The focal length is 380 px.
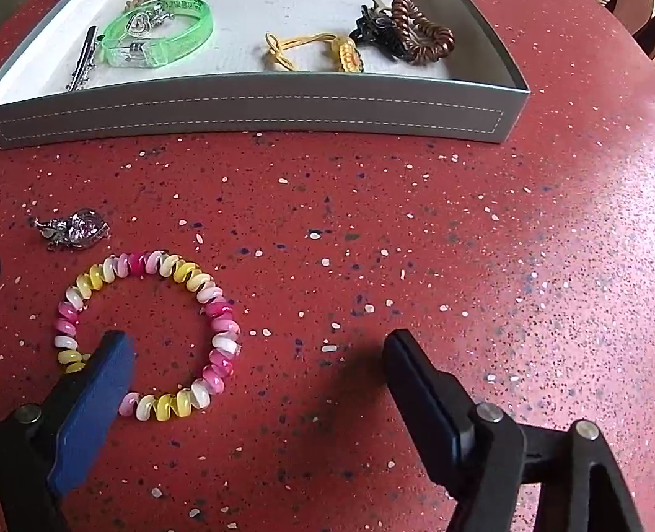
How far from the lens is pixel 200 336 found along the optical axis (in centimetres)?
12.6

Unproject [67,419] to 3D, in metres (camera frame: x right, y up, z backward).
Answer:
(-0.053, -0.035, -0.063)

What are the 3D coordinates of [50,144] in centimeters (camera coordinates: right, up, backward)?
(-15.0, 6.6, -16.0)

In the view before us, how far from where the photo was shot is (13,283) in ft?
0.412

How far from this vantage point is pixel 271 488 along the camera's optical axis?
10.7 cm

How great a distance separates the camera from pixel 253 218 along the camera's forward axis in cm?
14.8

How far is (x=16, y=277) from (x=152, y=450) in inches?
3.92

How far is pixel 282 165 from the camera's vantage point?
161mm

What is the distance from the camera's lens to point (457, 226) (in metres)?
0.154

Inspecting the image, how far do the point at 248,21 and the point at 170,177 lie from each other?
0.440 feet

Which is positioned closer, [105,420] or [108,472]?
[105,420]

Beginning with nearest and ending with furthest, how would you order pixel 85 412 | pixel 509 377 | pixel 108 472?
1. pixel 85 412
2. pixel 108 472
3. pixel 509 377

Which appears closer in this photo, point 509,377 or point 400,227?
point 509,377

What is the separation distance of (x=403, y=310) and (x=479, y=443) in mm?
69

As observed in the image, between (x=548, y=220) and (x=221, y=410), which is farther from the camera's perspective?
(x=548, y=220)

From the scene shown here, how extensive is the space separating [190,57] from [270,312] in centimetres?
15.9

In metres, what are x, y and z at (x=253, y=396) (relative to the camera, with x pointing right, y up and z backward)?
(-0.023, -0.044, -0.120)

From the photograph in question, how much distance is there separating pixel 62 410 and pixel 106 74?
20.4 centimetres

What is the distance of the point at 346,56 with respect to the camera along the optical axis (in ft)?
0.558

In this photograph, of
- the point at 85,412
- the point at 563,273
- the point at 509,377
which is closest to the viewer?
the point at 85,412

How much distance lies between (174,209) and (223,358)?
0.228 ft

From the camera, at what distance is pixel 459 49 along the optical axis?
204 millimetres

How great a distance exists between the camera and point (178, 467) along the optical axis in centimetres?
10.6
